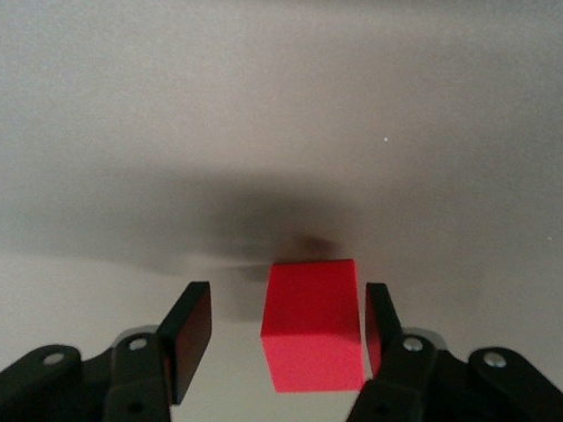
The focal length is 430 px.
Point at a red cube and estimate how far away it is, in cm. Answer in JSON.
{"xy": [311, 327], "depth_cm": 14.2}
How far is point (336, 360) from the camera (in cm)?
14.4
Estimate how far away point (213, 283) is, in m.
0.168
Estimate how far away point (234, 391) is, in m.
0.206
